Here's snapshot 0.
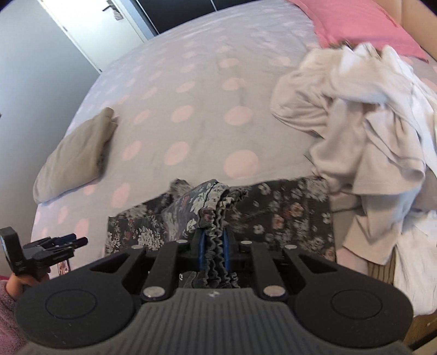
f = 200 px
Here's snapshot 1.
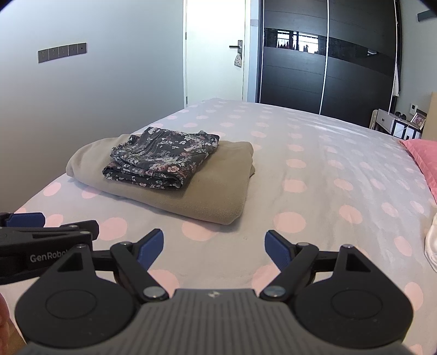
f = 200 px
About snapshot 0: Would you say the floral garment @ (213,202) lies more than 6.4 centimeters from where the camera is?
yes
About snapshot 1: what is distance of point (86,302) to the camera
around 4.4 centimeters
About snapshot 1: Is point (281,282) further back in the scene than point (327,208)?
no
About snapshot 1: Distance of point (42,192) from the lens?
around 46.6 centimeters
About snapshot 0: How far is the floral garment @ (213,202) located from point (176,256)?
around 5.2 centimeters
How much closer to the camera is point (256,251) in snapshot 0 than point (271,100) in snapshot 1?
219.3 centimeters
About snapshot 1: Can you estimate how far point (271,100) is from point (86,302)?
around 259.3 centimeters
